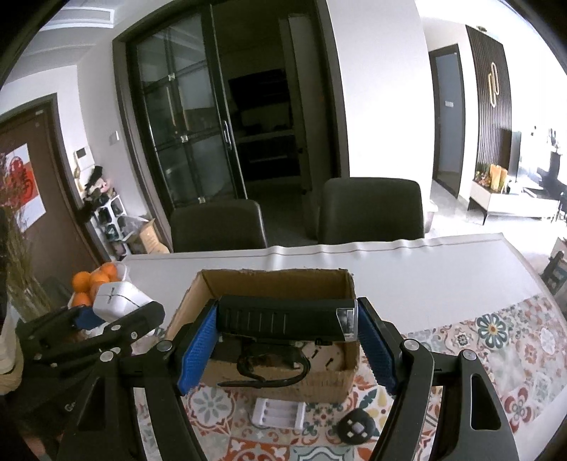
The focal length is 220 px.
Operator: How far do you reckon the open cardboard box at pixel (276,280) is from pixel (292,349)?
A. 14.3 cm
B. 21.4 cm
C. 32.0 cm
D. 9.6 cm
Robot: B
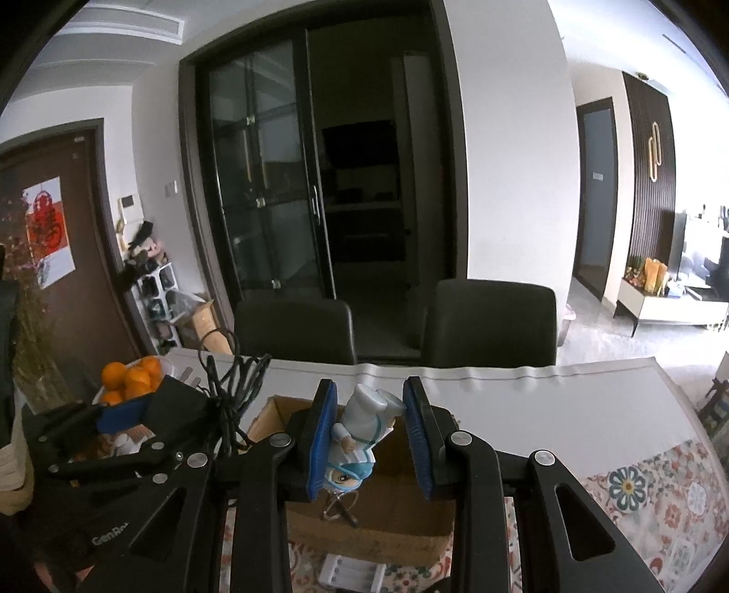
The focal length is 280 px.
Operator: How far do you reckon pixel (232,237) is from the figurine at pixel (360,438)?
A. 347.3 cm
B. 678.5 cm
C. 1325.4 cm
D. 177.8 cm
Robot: D
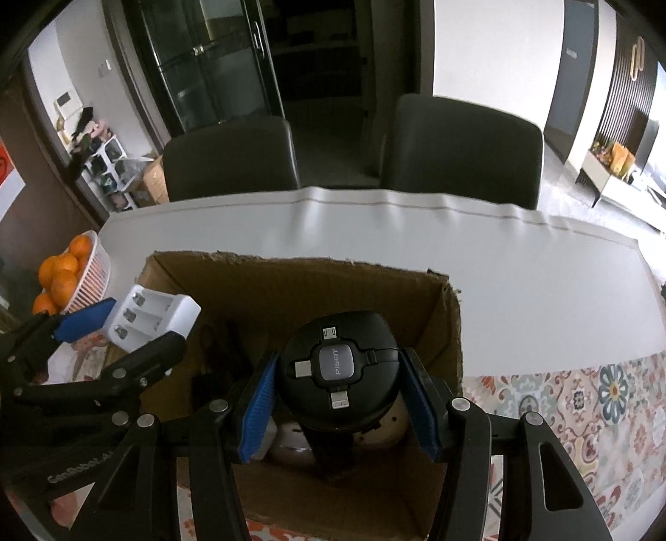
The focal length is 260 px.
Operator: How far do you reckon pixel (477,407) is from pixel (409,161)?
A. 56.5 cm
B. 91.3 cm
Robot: A
